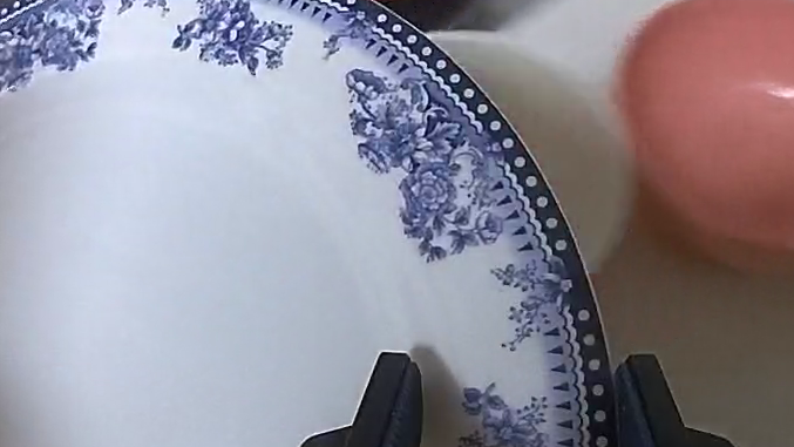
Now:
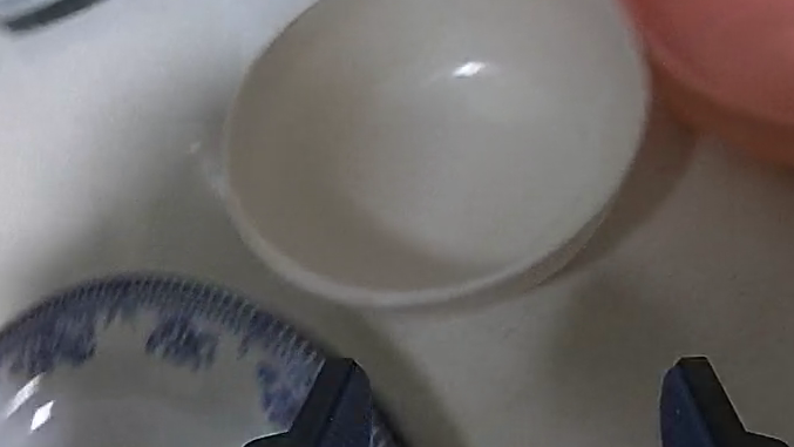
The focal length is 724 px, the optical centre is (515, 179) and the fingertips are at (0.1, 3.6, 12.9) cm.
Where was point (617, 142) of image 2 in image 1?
[596, 229]
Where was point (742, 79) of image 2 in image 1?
[713, 188]
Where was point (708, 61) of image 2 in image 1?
[686, 167]
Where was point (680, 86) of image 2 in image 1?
[655, 189]
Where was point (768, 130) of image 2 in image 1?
[730, 238]
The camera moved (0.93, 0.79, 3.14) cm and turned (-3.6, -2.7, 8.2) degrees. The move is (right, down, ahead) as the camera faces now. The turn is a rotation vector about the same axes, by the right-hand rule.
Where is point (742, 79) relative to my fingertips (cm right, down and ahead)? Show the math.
Match in image 1: (713, 188)
Lens distortion: too large to triangulate
Depth: about 23.4 cm
Right of the camera: about 7.7 cm
Down from the camera: about -3.4 cm
Offset = (right, down, depth) - fingertips = (7.7, -3.4, 23.4) - (0.1, 3.6, 12.9) = (7.6, -7.0, 10.5) cm
Is that point where the fingertips would close? no
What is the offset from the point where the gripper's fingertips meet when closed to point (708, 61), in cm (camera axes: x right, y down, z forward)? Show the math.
Match in image 1: (686, 167)
Lens distortion: too large to triangulate
Depth: about 23.8 cm
Right of the camera: about 6.6 cm
Down from the camera: about -4.0 cm
Offset = (right, down, depth) - fingertips = (6.6, -4.0, 23.8) - (0.1, 3.6, 12.9) = (6.5, -7.6, 10.9) cm
Is that point where the fingertips would close? no
